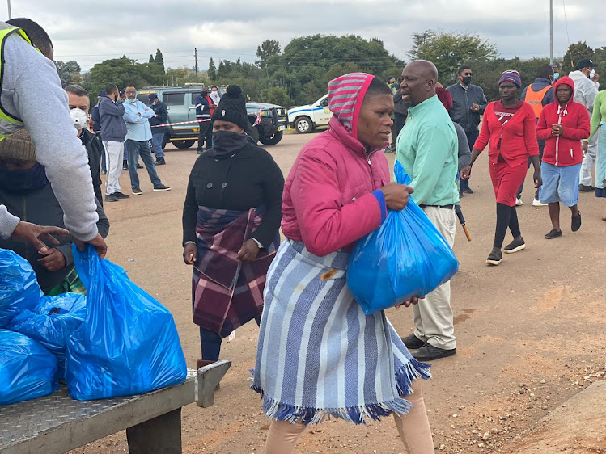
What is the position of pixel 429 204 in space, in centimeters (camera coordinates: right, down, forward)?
(92, -16, 519)

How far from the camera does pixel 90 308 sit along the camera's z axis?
287 cm

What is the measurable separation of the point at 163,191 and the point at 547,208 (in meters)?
7.21

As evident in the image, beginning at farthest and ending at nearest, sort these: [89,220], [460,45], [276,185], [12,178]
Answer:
[460,45] > [276,185] > [12,178] > [89,220]

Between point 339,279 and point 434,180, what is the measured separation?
2.26 m

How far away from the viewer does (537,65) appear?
4582 centimetres

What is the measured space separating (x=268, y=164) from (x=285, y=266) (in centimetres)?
174

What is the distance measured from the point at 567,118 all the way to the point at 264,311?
702 cm

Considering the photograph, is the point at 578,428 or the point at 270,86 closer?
the point at 578,428

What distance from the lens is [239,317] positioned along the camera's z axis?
472cm

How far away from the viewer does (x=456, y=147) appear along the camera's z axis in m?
5.20

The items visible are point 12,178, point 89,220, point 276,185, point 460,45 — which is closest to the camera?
point 89,220

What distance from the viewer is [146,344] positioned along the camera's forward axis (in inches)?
113

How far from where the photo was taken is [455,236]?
942cm

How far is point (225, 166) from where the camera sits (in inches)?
182

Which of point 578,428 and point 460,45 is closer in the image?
point 578,428

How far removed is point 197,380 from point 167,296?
170 inches

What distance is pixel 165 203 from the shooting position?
12.6m

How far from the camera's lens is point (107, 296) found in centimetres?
290

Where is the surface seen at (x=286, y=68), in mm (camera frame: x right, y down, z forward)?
(-1494, -13980, 62280)

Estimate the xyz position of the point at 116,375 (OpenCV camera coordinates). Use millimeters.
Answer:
(-742, 592, 2824)

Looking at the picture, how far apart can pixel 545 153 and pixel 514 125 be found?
1.71 m

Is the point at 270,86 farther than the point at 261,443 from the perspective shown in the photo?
Yes
